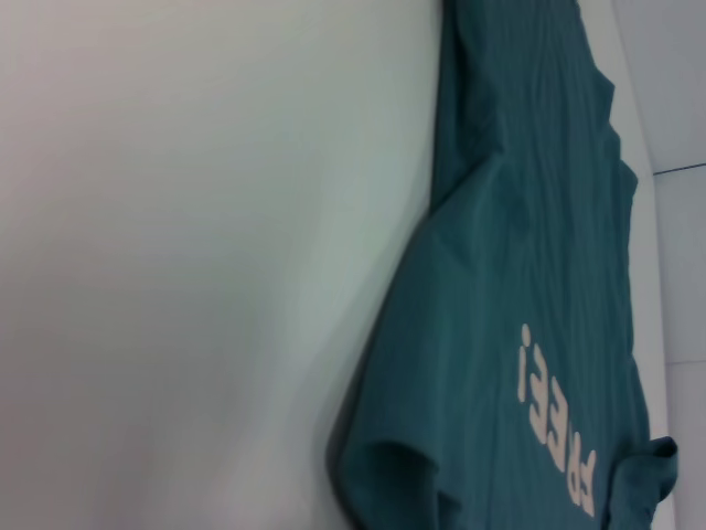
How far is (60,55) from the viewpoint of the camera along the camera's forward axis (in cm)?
12.8

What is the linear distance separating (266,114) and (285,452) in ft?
0.298

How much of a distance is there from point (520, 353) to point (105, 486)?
0.284m

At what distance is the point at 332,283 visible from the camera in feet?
0.672

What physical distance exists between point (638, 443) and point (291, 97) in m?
0.539

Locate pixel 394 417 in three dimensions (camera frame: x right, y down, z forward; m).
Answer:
(0.014, 0.043, 0.195)

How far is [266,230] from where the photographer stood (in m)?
0.178

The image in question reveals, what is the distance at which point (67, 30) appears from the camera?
130mm

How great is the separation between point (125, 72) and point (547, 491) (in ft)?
1.082

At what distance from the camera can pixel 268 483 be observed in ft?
0.542

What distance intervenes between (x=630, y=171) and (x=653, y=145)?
1.363ft

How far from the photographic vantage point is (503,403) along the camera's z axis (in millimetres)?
328

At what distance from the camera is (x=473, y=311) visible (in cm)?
27.2

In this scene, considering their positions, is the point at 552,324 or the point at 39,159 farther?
the point at 552,324

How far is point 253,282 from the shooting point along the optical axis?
0.560 ft

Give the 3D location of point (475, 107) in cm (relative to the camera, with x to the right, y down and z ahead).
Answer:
(6.2, -7.7, 31.9)

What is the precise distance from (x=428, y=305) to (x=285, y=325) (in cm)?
7.1

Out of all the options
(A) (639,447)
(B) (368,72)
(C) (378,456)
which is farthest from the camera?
(A) (639,447)

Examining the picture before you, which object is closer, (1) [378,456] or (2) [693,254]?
(1) [378,456]

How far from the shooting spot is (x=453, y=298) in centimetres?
25.4

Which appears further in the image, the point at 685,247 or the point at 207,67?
the point at 685,247

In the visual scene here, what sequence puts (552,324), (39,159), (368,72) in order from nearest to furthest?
(39,159)
(368,72)
(552,324)

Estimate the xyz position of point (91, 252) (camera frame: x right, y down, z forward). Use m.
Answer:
(-0.048, -0.003, 0.128)
